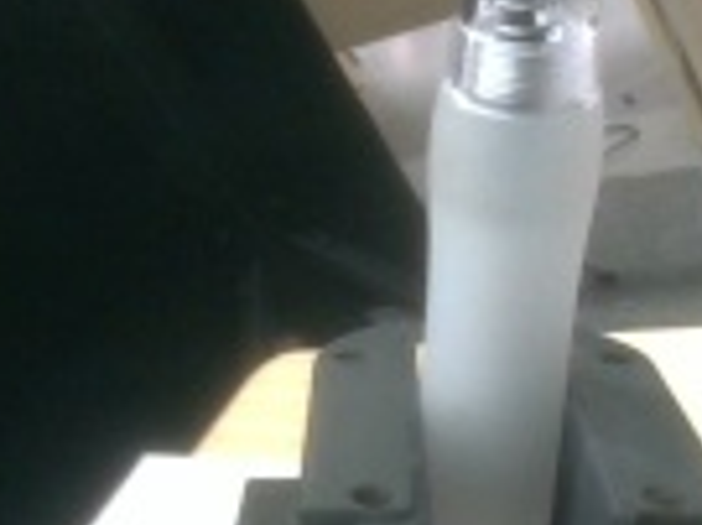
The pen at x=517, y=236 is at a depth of 8 centimeters.
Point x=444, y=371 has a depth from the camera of 8 centimeters.
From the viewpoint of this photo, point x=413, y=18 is 194 centimeters away.
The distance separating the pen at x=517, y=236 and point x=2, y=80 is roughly 137 centimeters.
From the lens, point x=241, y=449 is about 57 centimeters away.
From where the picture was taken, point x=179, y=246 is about 151 centimeters away.
